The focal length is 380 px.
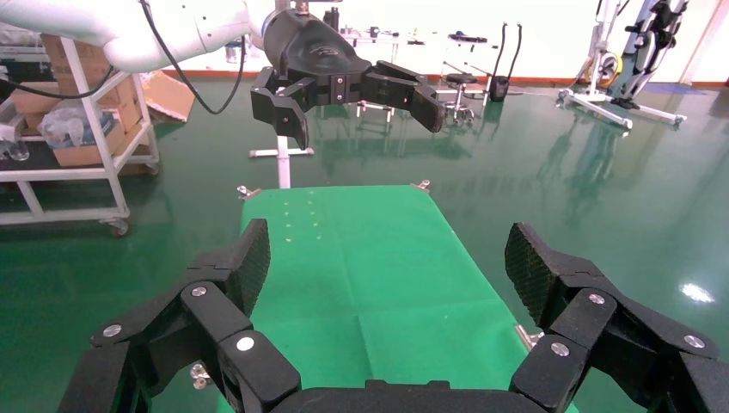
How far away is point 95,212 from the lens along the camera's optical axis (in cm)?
191.7

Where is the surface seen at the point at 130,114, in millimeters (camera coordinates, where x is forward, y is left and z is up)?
(2193, 1397, 564)

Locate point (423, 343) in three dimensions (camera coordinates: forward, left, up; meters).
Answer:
(0.768, -0.116, -0.273)

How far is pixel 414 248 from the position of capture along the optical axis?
1029 mm

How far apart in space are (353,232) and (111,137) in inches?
61.73

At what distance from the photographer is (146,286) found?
1612 mm

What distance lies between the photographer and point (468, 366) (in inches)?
28.37

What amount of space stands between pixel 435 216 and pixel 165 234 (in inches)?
58.02

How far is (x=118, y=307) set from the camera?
1.513 m

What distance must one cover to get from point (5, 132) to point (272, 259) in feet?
5.179

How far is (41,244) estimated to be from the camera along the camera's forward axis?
6.093ft

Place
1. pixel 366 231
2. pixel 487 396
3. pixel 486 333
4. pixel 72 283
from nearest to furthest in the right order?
pixel 487 396, pixel 486 333, pixel 366 231, pixel 72 283

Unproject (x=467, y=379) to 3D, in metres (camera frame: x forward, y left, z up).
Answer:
(0.698, -0.187, -0.316)

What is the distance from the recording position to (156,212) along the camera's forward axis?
6.897ft

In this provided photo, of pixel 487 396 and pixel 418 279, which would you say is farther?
pixel 418 279

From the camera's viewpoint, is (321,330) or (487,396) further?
(321,330)

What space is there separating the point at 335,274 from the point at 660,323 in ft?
2.875

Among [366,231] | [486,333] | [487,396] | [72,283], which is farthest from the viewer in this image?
[72,283]

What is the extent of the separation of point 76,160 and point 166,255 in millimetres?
611

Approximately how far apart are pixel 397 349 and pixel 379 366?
0.053 metres

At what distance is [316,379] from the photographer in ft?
2.306

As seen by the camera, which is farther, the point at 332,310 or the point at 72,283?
the point at 72,283

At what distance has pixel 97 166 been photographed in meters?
1.785
